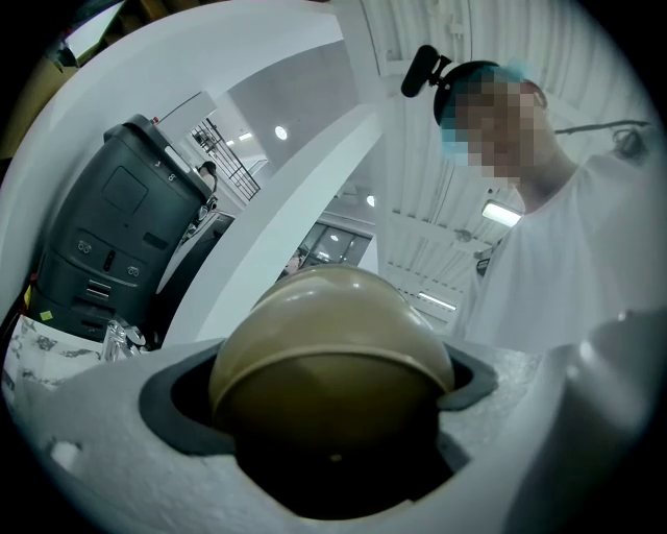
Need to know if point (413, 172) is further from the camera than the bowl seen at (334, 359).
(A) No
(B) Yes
(B) Yes
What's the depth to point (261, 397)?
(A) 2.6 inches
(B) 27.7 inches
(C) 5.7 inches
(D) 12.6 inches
(A) 2.6 inches
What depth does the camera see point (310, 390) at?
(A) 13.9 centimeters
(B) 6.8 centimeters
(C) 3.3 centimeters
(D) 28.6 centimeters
(B) 6.8 centimeters
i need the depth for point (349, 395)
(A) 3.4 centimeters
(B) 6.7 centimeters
(B) 6.7 centimeters
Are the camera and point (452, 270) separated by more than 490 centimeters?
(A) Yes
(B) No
(B) No
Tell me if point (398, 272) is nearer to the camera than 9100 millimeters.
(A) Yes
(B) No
(A) Yes
